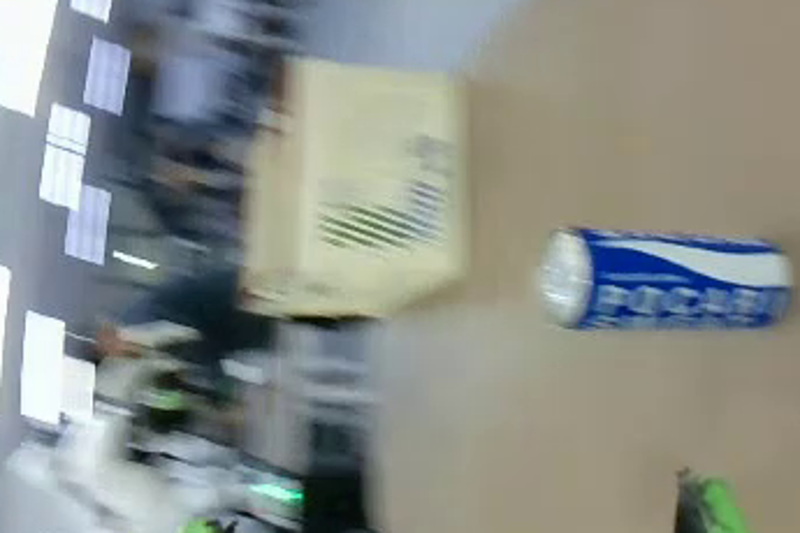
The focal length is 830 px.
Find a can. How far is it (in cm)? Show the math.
Pixel: (601, 279)
Endpoints: (665, 235), (665, 327)
Size in the image = 327 − 235 = 92 px
Actual size ≈ 4.9 cm
Depth = focal length × actual size / size in the image = 830 × 4.9 / 92 = 44.2 cm
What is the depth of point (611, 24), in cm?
65.2
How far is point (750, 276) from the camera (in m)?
0.437
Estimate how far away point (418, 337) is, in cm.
109.6
